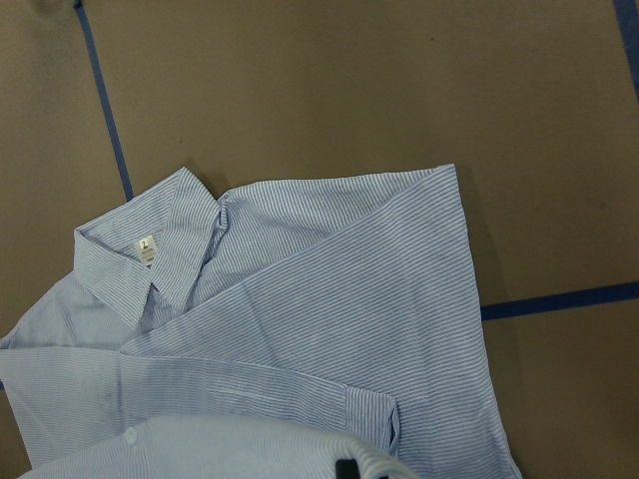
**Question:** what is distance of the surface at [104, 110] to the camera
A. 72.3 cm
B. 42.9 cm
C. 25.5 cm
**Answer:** B.

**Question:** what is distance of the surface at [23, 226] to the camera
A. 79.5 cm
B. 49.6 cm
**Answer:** B.

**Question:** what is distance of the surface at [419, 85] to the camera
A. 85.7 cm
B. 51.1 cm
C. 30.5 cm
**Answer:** C.

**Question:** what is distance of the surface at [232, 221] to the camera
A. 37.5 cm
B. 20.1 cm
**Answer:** A.

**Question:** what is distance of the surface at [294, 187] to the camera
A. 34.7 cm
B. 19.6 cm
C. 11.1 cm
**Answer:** A.

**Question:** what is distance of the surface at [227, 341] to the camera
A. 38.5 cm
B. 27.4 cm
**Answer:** A.

